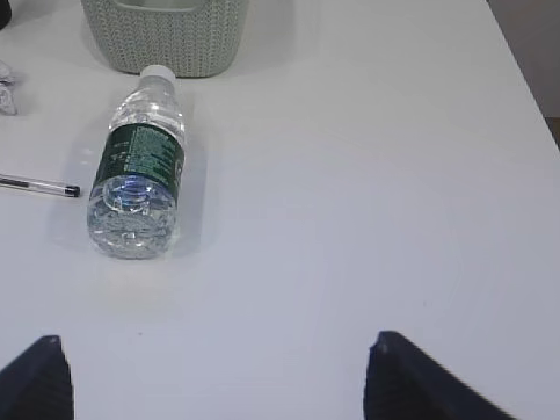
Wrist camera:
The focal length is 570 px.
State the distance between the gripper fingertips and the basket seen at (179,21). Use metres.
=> 0.414m
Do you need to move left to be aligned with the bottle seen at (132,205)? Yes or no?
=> Yes
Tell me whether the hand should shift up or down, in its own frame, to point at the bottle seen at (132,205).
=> Down
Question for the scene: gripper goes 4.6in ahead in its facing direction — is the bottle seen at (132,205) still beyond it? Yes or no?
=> Yes
